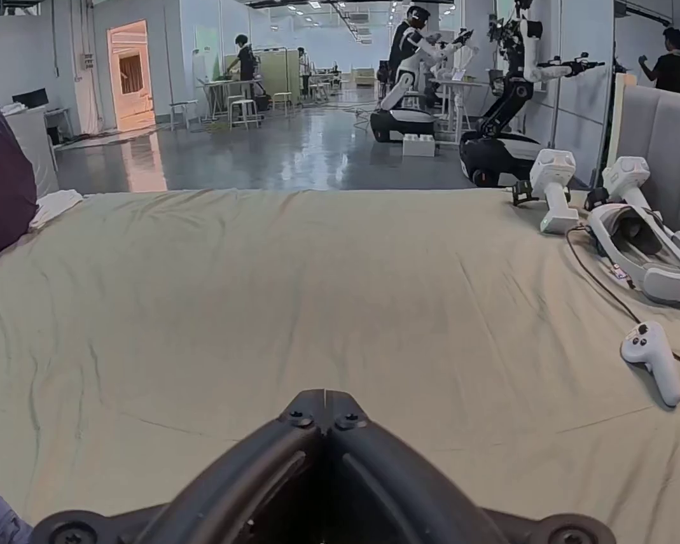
For this image, determine the depth of the point seen at x=644, y=250. Give it in inches.
23.5 inches
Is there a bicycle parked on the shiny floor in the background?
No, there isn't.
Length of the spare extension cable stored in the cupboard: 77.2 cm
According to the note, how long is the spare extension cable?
The spare extension cable is 77.2 cm long.
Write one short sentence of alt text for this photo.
A black gripper points across a cloth-covered surface toward a bright workshop with people and robots.
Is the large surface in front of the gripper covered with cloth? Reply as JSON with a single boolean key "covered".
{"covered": true}
Can you tell how far the surface at x=60, y=322 is from the camera? Give it in inches.
18.4 inches
